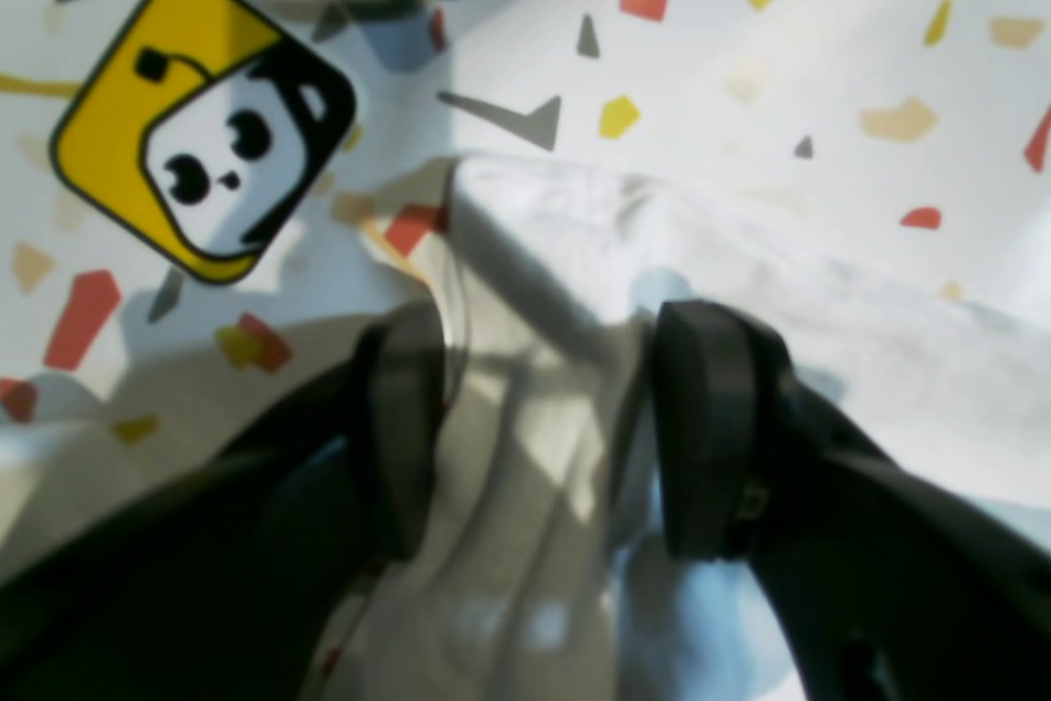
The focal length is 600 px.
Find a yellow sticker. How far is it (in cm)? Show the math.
Position in the image: (212, 113)
Edges: (131, 230), (275, 25)
Apparent span = √((275 − 131)² + (230 − 25)²) = 251 px
Physical span ≈ 4.8 cm
Depth = focal length × physical span / apparent span = 600 × 4.8 / 251 = 11.5 cm
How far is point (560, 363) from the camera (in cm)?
10.7
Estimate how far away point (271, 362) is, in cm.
11.7
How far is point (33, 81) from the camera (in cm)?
11.4
